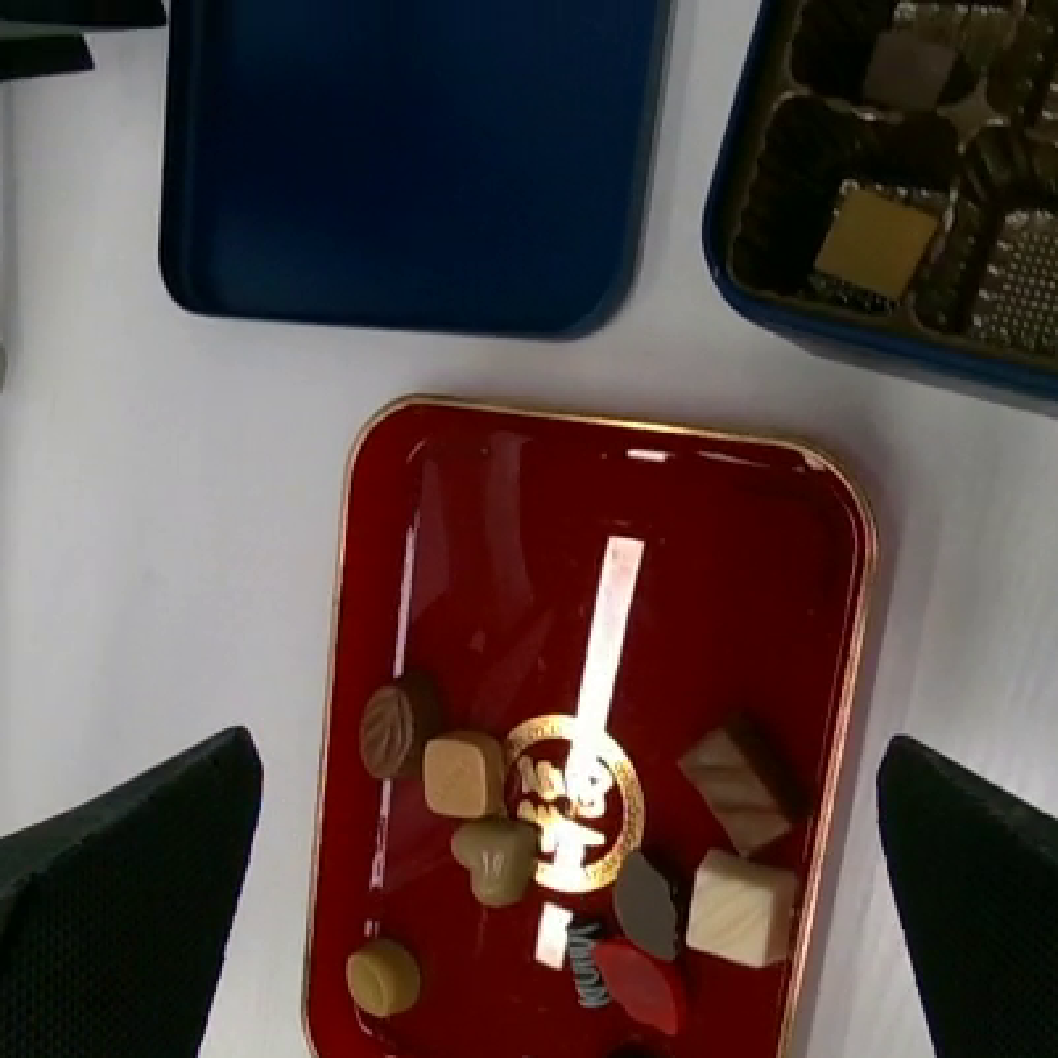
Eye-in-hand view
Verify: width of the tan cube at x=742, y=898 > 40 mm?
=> no
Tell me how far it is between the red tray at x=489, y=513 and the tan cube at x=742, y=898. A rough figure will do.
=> Just about 139 mm.
